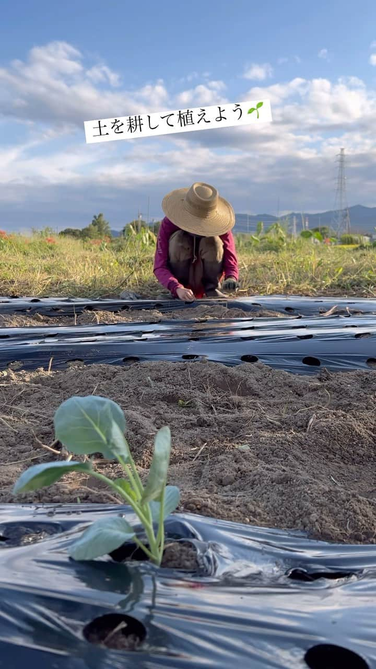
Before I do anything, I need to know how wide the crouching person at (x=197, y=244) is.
46 cm

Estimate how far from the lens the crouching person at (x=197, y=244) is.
460 cm

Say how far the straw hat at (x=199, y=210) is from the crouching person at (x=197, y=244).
25 cm

